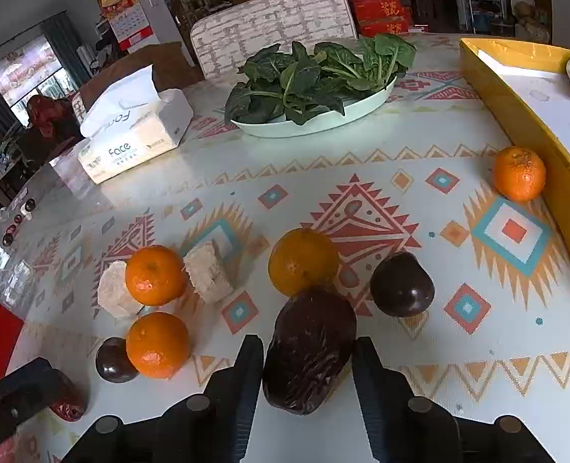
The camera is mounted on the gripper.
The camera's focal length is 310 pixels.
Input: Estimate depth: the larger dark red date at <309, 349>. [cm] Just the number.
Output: 10.2
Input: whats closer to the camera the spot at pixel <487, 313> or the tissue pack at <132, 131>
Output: spot at pixel <487, 313>
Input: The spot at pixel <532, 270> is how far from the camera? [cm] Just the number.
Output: 11.6
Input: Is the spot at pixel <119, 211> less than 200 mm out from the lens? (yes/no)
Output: No.
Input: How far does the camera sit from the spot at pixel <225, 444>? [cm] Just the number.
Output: 6.3
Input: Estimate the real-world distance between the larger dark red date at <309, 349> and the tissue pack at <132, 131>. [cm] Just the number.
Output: 32.0
